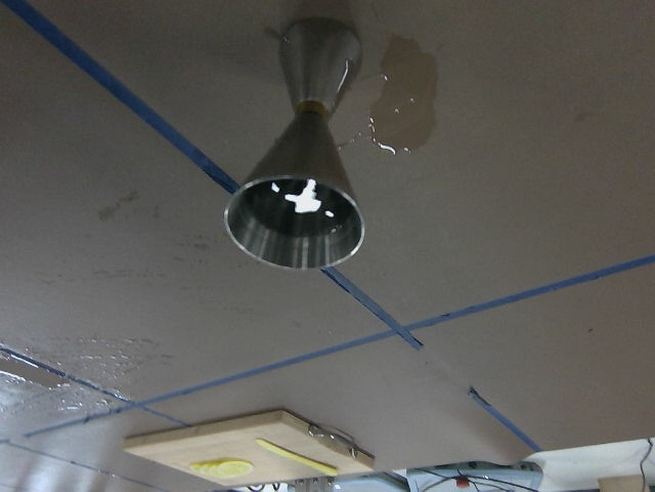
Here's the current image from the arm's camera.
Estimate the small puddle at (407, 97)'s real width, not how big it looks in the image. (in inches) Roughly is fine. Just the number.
1
